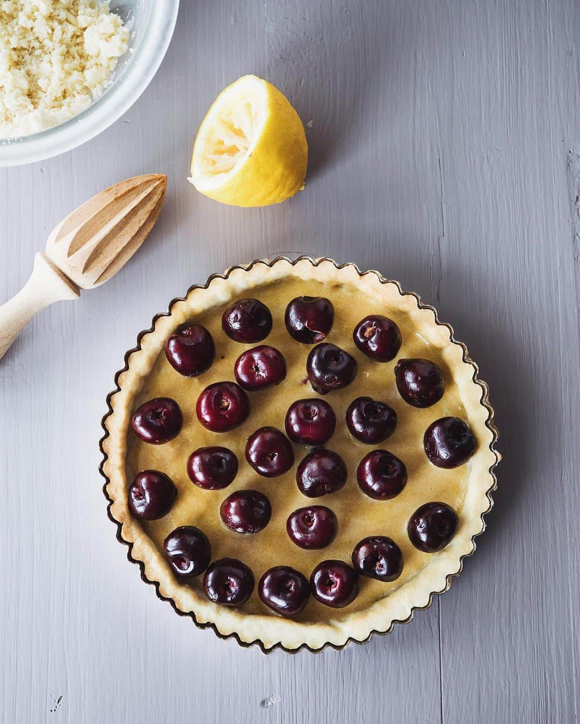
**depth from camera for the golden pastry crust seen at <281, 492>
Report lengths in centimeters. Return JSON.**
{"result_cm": 54.4}

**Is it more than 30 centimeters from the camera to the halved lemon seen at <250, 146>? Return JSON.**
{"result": true}

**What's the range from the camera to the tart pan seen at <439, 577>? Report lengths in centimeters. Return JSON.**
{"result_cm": 53.1}

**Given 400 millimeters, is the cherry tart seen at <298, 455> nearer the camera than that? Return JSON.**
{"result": false}

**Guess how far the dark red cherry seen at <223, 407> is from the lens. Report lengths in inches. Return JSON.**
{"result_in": 20.9}

